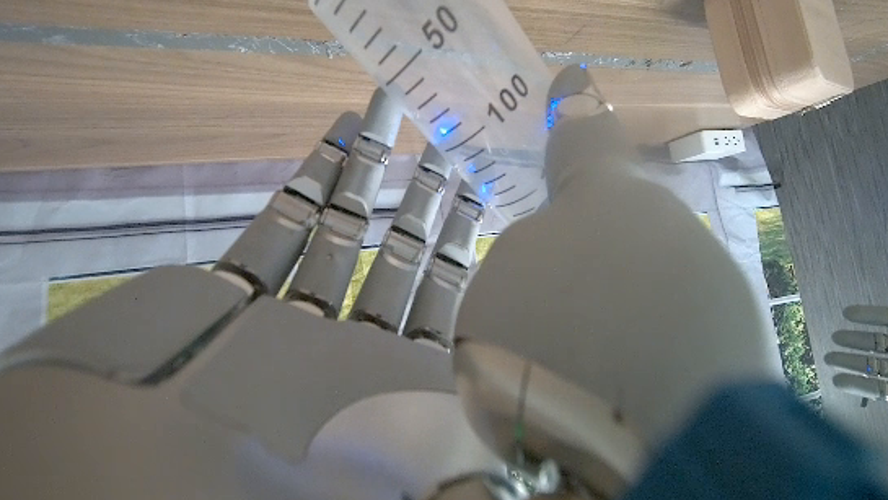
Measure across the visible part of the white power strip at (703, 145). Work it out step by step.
Physical span: about 15.3 cm
Endpoints: (670, 149), (743, 141)
Span in pixels = sqrt((743 - 670)^2 + (149 - 141)^2) = 73 px
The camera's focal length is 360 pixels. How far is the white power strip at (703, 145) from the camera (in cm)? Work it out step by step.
Depth = focal length * physical span / span in pixels = 360 * 15.3 / 73 = 75.5 cm
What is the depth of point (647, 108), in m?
0.55
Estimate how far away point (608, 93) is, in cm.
47.4
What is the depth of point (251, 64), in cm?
29.0
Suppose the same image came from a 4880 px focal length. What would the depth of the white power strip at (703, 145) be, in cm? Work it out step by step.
Depth = focal length * physical span / span in pixels = 4880 * 15.3 / 73 = 1022.8 cm
